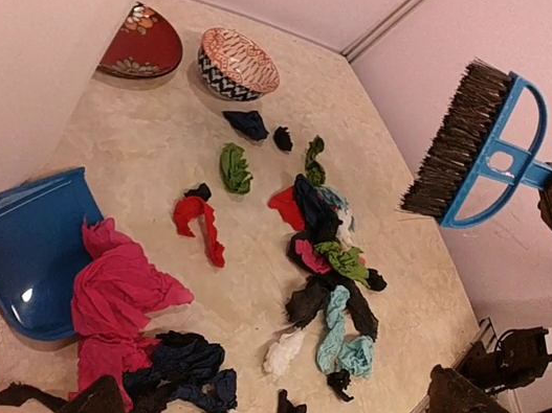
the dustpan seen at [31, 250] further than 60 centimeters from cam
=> No.
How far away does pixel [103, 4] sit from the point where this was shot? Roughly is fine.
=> 14 centimeters.
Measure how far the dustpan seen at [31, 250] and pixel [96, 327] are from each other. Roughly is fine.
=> 8 centimeters.
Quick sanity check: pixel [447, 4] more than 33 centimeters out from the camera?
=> Yes.
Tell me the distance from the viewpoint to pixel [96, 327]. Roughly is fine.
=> 23 centimeters.
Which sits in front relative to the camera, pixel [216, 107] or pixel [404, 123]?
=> Pixel [216, 107].
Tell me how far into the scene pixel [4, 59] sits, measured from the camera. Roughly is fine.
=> 12 centimeters.
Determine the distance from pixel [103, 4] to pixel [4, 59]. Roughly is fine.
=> 5 centimeters.
